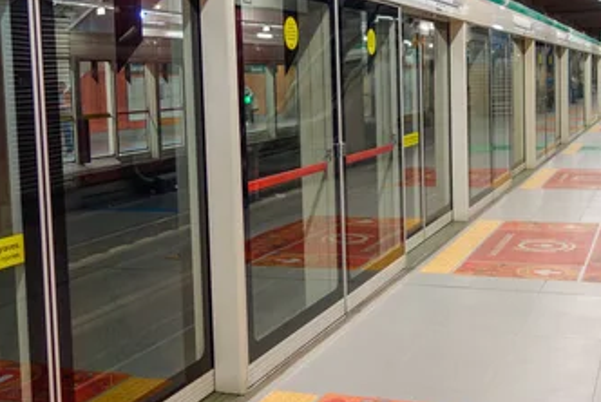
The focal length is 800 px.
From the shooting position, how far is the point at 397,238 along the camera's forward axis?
5805 millimetres

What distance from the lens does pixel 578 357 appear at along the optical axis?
383 cm

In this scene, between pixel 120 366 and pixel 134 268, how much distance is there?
6.90 ft

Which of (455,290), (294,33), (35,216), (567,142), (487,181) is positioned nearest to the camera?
(35,216)

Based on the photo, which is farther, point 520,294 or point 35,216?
point 520,294

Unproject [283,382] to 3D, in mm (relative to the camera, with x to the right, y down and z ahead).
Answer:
(-74, 831, 3725)

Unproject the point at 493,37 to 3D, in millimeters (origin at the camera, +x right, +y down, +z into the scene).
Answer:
(2271, -1929, 9141)

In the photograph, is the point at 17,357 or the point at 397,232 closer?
the point at 17,357

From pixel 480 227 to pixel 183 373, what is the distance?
171 inches

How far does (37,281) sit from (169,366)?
1.45 m

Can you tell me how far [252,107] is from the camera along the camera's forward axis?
12.8 feet

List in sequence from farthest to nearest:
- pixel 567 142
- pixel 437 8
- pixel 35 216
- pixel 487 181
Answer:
pixel 567 142 > pixel 487 181 > pixel 437 8 > pixel 35 216

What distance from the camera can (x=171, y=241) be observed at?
706 centimetres

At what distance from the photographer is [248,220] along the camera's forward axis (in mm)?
3731

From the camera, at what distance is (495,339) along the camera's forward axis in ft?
13.6

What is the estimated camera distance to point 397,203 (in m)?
5.84

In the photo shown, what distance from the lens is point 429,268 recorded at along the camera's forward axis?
18.9 ft

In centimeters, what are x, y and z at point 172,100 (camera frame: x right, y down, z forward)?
(-55, -44, 349)

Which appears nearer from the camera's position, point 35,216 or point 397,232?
point 35,216

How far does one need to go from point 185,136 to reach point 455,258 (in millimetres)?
3168

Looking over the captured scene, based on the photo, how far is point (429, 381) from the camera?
3629mm

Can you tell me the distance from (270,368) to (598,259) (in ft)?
10.0

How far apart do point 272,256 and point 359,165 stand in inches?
44.3
